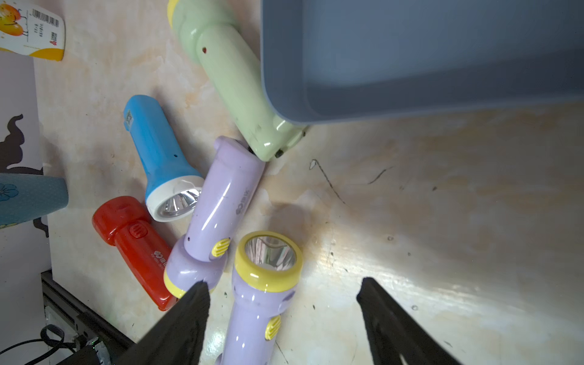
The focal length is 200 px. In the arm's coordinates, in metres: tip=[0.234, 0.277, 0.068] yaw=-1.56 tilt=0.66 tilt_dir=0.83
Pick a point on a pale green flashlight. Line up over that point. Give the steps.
Pale green flashlight: at (233, 79)
Spot straight below the gripper: (327, 251)
Error right in the image ~ -0.051 m
Error up in the image ~ 0.109 m
Image right, in the arm's axes = (cos(yaw), sin(yaw)) = (cos(-1.56), sin(-1.56)) = (0.011, -1.000)
Image up, in the arm's axes = (-sin(yaw), cos(yaw)) = (1.000, 0.011)
Move = error right * image right + error up * image up = -0.051 * (0.011, -1.000) + 0.109 * (1.000, 0.011) = (0.108, 0.052) m
New position = tip + move = (0.234, 0.277) + (0.108, 0.052) = (0.342, 0.329) m
Length of the move = sqrt(0.108**2 + 0.052**2) = 0.120 m
Lined up before moving (within 0.02 m)? 0.120 >= 0.02, so no
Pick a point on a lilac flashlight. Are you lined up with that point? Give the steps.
Lilac flashlight: at (262, 303)
Spot straight below the gripper: (327, 251)
Error right in the image ~ -0.026 m
Error up in the image ~ -0.022 m
Image right, in the arm's axes = (cos(yaw), sin(yaw)) = (cos(-1.56), sin(-1.56)) = (0.011, -1.000)
Image up, in the arm's axes = (-sin(yaw), cos(yaw)) = (1.000, 0.011)
Move = error right * image right + error up * image up = -0.026 * (0.011, -1.000) + (-0.022) * (1.000, 0.011) = (-0.022, 0.026) m
New position = tip + move = (0.234, 0.277) + (-0.022, 0.026) = (0.212, 0.303) m
Length of the move = sqrt((-0.022)**2 + 0.026**2) = 0.034 m
Lined up (within 0.02 m)? 0.034 >= 0.02, so no
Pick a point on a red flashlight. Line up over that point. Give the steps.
Red flashlight: at (135, 246)
Spot straight below the gripper: (327, 251)
Error right in the image ~ -0.183 m
Error up in the image ~ -0.019 m (measured in the arm's xy plane; from this camera angle, the point appears above the landing spot)
Image right, in the arm's axes = (cos(yaw), sin(yaw)) = (cos(-1.56), sin(-1.56)) = (0.011, -1.000)
Image up, in the arm's axes = (-sin(yaw), cos(yaw)) = (1.000, 0.011)
Move = error right * image right + error up * image up = -0.183 * (0.011, -1.000) + (-0.019) * (1.000, 0.011) = (-0.021, 0.183) m
New position = tip + move = (0.234, 0.277) + (-0.021, 0.183) = (0.213, 0.460) m
Length of the move = sqrt((-0.021)**2 + 0.183**2) = 0.184 m
Lined up before moving (within 0.02 m)? 0.184 >= 0.02, so no
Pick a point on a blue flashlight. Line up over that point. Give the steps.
Blue flashlight: at (158, 151)
Spot straight below the gripper: (327, 251)
Error right in the image ~ -0.140 m
Error up in the image ~ 0.068 m
Image right, in the arm's axes = (cos(yaw), sin(yaw)) = (cos(-1.56), sin(-1.56)) = (0.011, -1.000)
Image up, in the arm's axes = (-sin(yaw), cos(yaw)) = (1.000, 0.011)
Move = error right * image right + error up * image up = -0.140 * (0.011, -1.000) + 0.068 * (1.000, 0.011) = (0.066, 0.141) m
New position = tip + move = (0.234, 0.277) + (0.066, 0.141) = (0.300, 0.418) m
Length of the move = sqrt(0.066**2 + 0.141**2) = 0.156 m
Lined up before moving (within 0.02 m)? 0.156 >= 0.02, so no
